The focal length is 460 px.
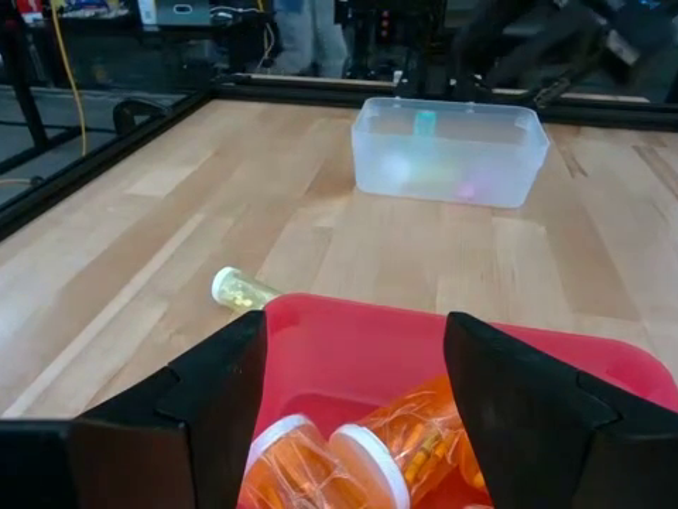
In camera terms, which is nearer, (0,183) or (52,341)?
(52,341)

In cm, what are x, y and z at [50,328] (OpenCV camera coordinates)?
(-19.9, 5.1, 30.2)

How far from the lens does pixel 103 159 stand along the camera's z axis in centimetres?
51.6

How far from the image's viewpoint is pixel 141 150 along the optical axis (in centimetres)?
56.7

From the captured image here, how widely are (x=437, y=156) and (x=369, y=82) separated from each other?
1.278 feet

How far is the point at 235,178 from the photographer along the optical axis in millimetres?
506

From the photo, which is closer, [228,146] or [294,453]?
[294,453]

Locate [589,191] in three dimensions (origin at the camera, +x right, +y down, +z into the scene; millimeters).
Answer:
(266, -67, 498)

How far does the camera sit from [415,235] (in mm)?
415

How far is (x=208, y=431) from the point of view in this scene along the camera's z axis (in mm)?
68

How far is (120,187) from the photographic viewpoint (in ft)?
1.581

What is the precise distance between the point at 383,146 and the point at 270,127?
254 mm

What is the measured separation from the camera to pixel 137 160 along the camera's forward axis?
0.541 meters

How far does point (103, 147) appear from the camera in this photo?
1.737ft

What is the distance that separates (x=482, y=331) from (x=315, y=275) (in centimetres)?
27.4

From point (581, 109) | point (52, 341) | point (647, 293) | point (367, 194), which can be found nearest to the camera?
point (52, 341)

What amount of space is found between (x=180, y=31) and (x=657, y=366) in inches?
84.95
